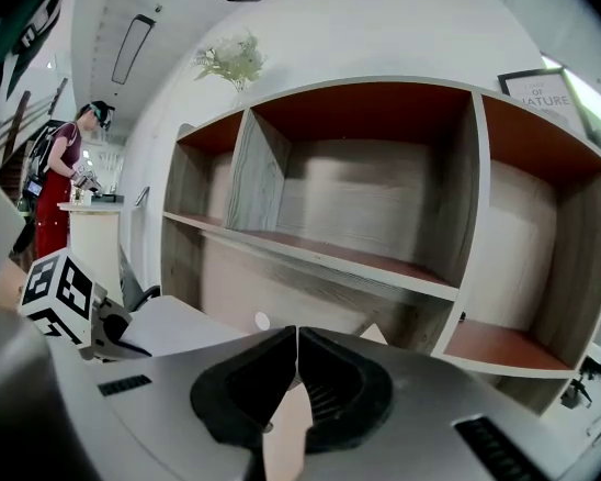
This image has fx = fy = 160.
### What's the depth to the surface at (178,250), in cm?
Approx. 45.4 cm.

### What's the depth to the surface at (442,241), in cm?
Approx. 18.9 cm.

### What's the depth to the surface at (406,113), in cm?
Approx. 17.4 cm.

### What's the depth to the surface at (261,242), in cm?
Approx. 21.2 cm.

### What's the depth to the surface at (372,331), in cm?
Approx. 23.3 cm.

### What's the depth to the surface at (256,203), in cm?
Approx. 29.8 cm.

